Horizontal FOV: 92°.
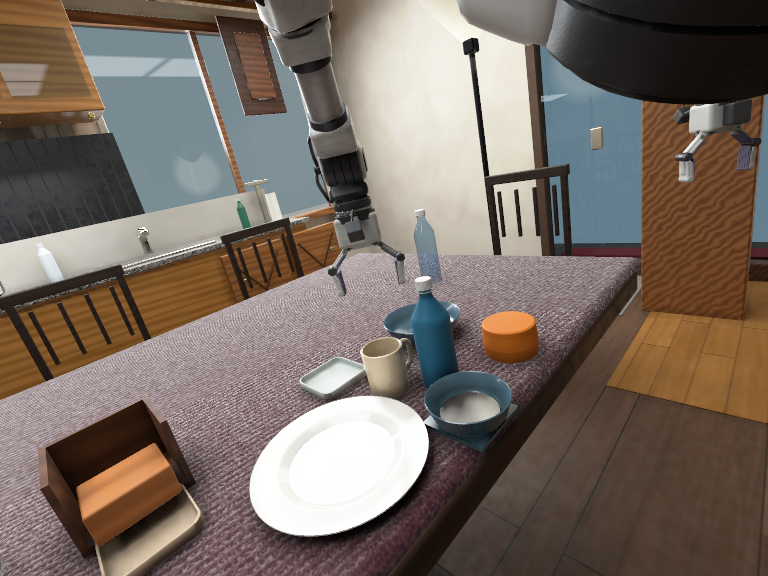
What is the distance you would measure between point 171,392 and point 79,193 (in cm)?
245.6

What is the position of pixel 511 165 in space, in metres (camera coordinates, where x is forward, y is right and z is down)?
(3.213, 1.105, -1.062)

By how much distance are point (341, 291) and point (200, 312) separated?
227.5 centimetres

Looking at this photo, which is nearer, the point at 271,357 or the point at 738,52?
the point at 738,52

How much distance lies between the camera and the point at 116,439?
0.578 metres

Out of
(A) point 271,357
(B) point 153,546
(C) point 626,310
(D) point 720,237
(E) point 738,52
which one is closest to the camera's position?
(E) point 738,52

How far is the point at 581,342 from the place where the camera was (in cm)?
74.9

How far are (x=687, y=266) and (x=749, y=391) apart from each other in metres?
0.783

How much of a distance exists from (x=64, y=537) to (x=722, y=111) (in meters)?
1.241

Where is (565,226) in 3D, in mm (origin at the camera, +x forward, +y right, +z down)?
(1867, 914, -310)

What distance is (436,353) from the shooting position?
62.5 cm

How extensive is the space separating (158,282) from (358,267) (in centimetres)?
153.6

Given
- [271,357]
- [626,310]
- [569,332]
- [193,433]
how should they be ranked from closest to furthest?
[193,433] → [569,332] → [271,357] → [626,310]

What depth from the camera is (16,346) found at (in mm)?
1957

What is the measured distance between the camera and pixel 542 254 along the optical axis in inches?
127.76

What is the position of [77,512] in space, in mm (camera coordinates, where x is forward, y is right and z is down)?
(513, -424, 310)

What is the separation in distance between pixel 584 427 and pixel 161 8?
4.242 metres

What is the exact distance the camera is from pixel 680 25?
0.105m

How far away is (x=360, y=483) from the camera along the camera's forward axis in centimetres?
49.1

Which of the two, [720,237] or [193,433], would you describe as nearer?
[193,433]

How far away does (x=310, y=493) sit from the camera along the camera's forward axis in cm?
49.2

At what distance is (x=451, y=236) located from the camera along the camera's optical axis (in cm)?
393.7

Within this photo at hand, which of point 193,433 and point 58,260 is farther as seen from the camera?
point 58,260
